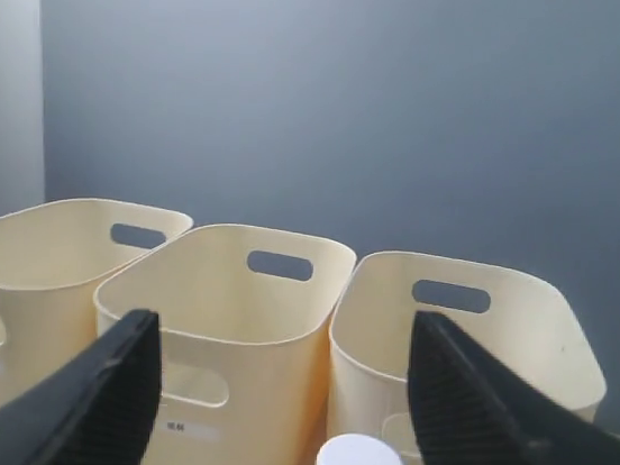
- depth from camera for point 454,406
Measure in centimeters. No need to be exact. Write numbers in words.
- Ten centimetres.
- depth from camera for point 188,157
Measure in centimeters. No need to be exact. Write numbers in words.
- One hundred centimetres.
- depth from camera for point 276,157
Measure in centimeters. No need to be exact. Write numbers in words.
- Ninety-three centimetres.
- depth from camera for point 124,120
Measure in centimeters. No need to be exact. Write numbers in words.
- One hundred three centimetres.
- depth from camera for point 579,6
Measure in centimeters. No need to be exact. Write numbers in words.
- Seventy-two centimetres.
